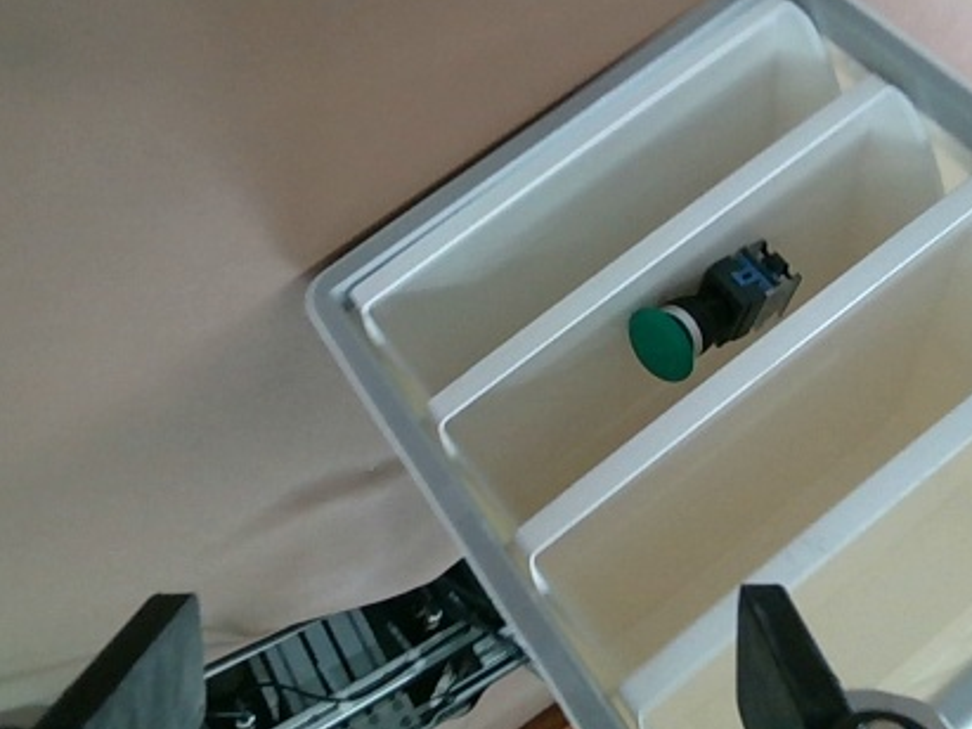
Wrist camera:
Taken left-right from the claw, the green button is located 69mm to the right.
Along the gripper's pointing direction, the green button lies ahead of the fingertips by 271mm.
